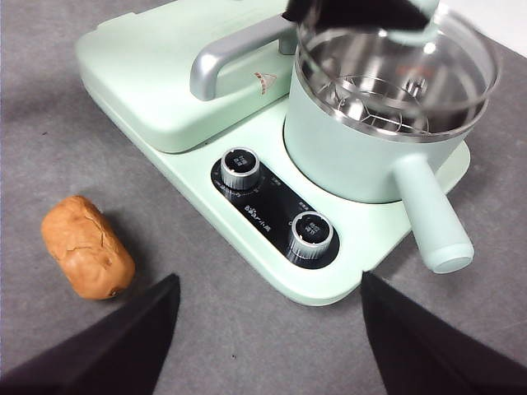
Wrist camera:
If this photo is mirrored horizontally, which side of the lid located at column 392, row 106 will the potato be on, right or left? Format: JSON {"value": "right"}
To carry something from the potato over to the lid, which direction in the camera image does the arm travel, left or right? Format: JSON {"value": "right"}
